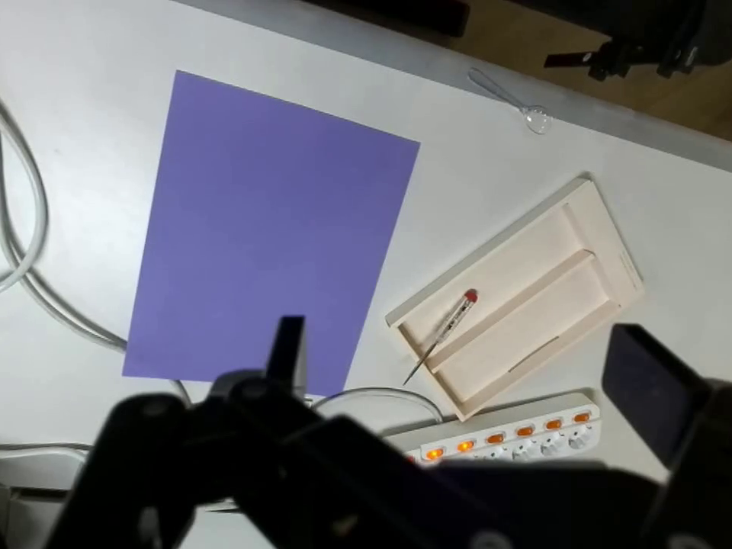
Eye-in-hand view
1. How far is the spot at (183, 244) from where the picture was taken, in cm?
59.0 cm
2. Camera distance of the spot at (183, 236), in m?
0.587 m
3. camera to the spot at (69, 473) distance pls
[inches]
25.8 in
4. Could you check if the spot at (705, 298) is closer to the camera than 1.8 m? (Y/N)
Y
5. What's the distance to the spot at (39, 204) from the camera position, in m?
0.541 m
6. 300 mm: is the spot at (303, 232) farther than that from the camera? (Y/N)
Y
